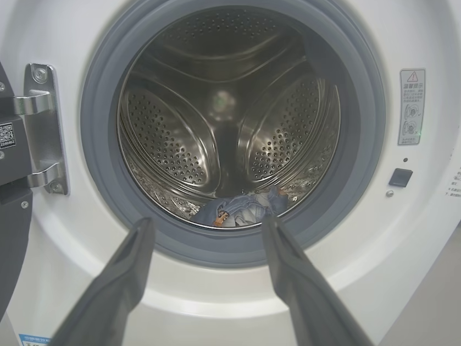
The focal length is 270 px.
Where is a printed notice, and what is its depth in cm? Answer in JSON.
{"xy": [412, 77], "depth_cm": 25.4}
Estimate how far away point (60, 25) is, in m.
0.223
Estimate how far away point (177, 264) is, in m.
0.357
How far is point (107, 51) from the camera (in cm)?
23.3
